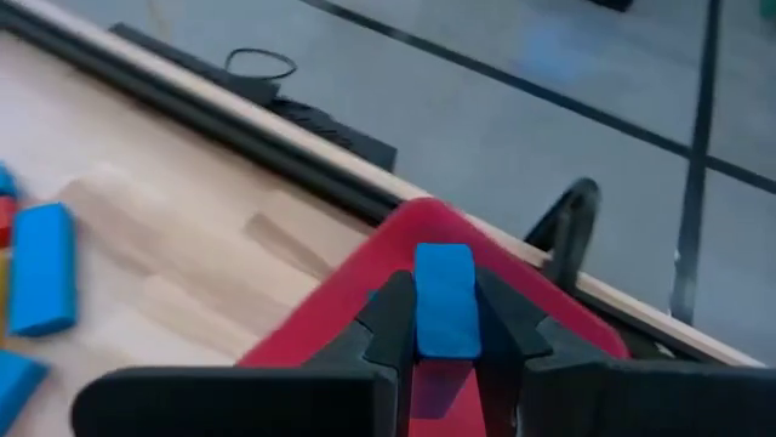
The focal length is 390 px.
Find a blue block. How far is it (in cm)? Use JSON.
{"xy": [445, 313], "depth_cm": 9.1}
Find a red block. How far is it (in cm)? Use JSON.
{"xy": [9, 214], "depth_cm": 23.2}
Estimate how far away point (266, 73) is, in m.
1.59
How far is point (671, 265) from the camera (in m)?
1.32
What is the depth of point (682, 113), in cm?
172.9
